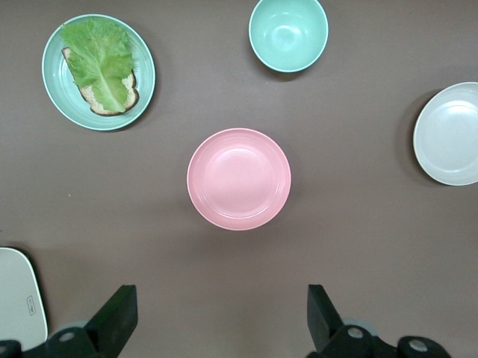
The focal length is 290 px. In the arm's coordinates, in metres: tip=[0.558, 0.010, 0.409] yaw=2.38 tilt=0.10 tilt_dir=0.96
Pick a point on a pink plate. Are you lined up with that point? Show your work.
Pink plate: at (239, 179)
Where the gripper would land: (232, 174)
Offset right in the picture ≈ 0.013 m
Offset up in the picture ≈ -0.011 m
Picture right, in the arm's axes = (cos(yaw), sin(yaw)) = (cos(2.38), sin(2.38)) = (-0.724, 0.690)
Picture up, in the arm's axes = (-sin(yaw), cos(yaw)) = (-0.690, -0.724)
Move = offset right × picture right + offset up × picture up = 0.013 × (-0.724, 0.690) + (-0.011) × (-0.690, -0.724) = (-0.002, 0.017) m
New position = tip + move = (0.558, 0.010) + (-0.002, 0.017) = (0.556, 0.027) m
Distance to move = √((-0.002)² + 0.017²) = 0.017 m
Lined up (within 0.02 m)? 0.017 < 0.02, so yes
